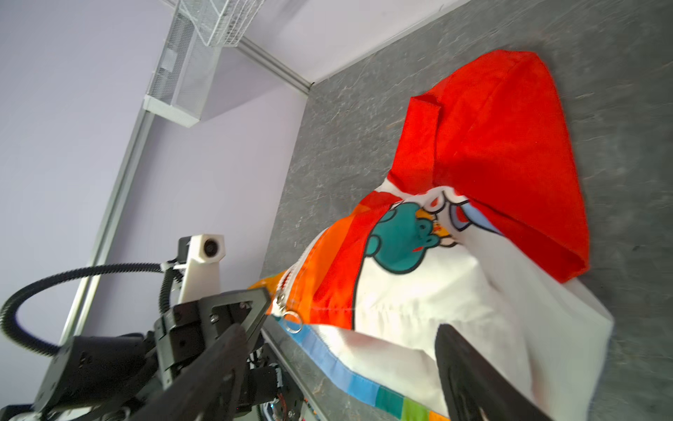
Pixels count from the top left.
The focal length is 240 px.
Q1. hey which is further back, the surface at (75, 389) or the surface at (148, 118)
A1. the surface at (148, 118)

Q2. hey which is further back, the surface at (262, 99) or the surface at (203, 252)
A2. the surface at (262, 99)

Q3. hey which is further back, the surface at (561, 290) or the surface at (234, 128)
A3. the surface at (234, 128)

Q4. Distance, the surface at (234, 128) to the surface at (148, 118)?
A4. about 0.208 metres

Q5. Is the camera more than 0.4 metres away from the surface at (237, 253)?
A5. yes

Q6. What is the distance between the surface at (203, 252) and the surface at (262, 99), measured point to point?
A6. about 0.627 metres

